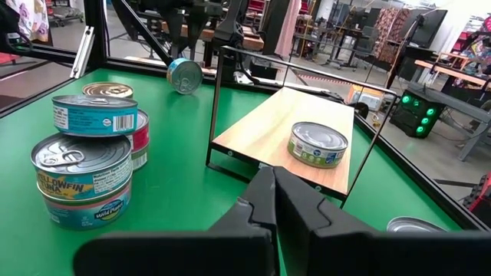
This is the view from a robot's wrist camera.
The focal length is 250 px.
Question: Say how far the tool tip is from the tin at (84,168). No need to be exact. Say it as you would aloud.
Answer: One hundred ninety-one millimetres

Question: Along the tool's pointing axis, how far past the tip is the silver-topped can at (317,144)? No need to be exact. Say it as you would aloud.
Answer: Two hundred twenty-one millimetres

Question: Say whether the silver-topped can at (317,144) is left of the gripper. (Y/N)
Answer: N

